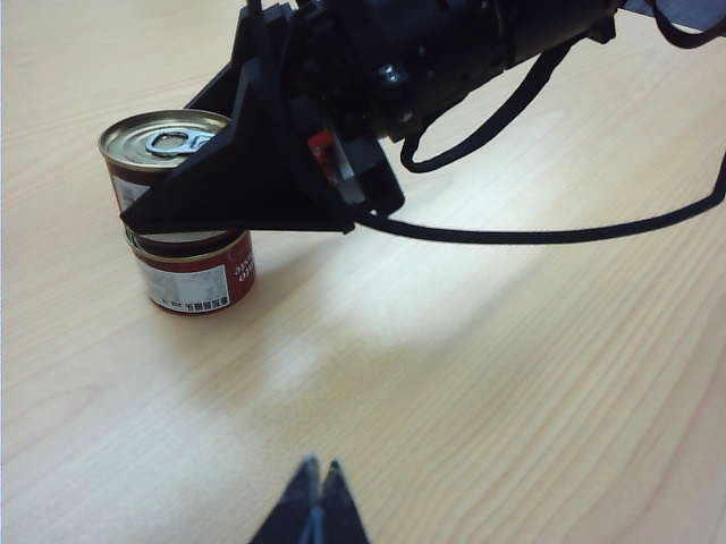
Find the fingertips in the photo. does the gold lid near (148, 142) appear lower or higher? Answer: higher
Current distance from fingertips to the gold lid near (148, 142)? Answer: 17.2 cm
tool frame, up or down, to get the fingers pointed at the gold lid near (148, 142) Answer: up
